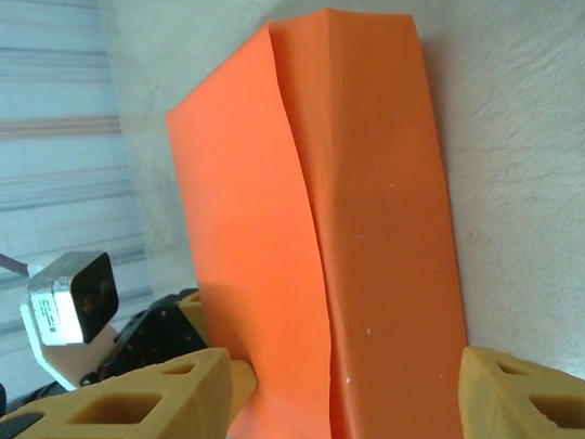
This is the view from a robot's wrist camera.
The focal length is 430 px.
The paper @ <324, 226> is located 6 cm from the end effector's fingertips.
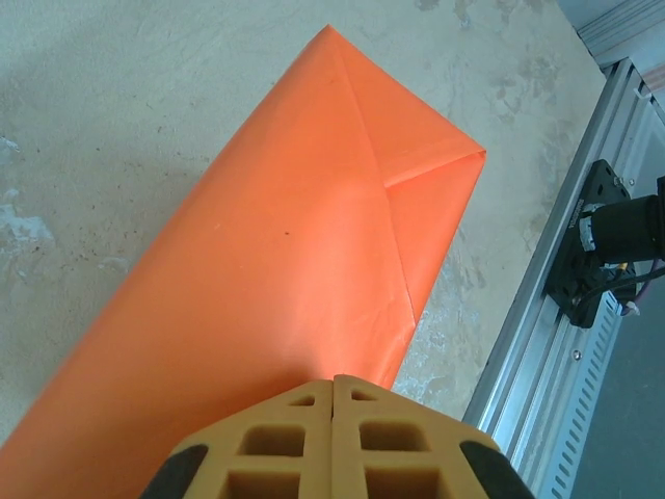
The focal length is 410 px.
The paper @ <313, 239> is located 4 cm from the end effector's fingertips.
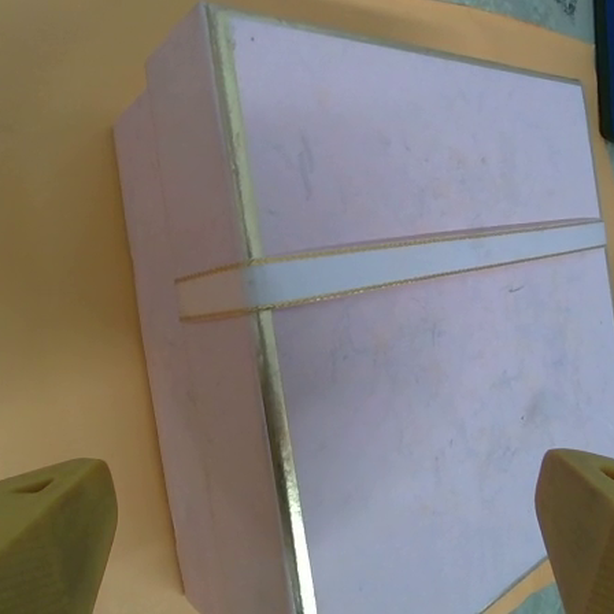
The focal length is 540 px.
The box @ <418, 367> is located 4 cm from the end effector's fingertips.
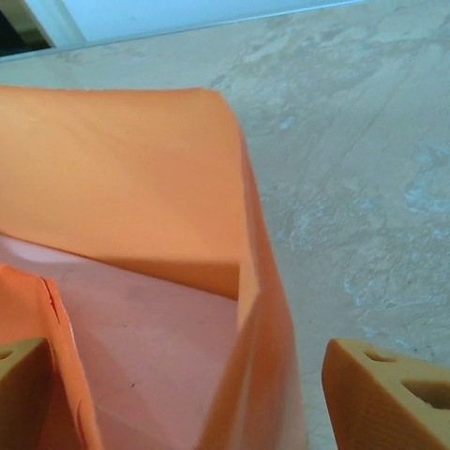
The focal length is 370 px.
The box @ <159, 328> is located 15 cm from the end effector's fingertips.
